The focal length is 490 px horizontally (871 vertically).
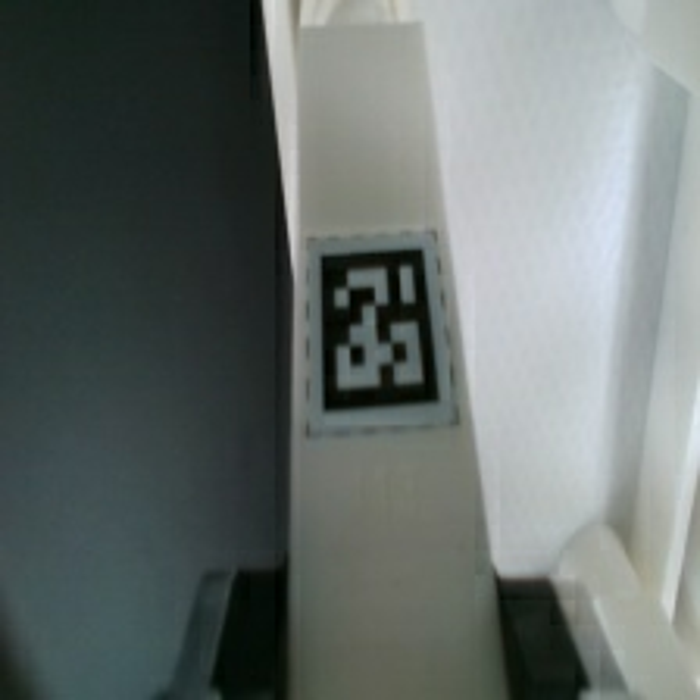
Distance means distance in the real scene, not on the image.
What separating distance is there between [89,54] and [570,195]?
0.580 ft

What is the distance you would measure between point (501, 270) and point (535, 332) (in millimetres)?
24

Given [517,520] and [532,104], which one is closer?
[532,104]

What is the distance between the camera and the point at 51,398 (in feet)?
0.676

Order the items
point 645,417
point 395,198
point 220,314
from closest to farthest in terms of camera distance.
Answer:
point 395,198, point 220,314, point 645,417

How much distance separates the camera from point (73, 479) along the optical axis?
0.219 m

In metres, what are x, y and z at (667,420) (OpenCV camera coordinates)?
(0.134, 0.018, 0.212)

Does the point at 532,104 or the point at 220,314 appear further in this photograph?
the point at 220,314

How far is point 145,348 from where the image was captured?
20.3 cm

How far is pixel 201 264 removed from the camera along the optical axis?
7.65 inches

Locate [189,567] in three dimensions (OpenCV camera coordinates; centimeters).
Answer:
(-8.0, 6.1, 23.9)

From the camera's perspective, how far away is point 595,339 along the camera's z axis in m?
0.210

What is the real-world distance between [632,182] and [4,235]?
0.784ft

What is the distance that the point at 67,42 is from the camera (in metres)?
0.167

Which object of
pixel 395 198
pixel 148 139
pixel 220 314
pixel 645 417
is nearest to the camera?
pixel 395 198

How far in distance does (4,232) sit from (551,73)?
20.4 centimetres

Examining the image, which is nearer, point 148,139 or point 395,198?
point 395,198

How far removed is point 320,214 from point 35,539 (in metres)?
0.205

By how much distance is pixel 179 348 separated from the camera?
0.204 metres

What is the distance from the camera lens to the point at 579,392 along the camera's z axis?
21.7 cm

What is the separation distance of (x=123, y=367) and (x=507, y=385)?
0.532ft

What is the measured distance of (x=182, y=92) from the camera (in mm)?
175

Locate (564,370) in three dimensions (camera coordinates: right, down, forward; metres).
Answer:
(0.090, 0.006, 0.213)
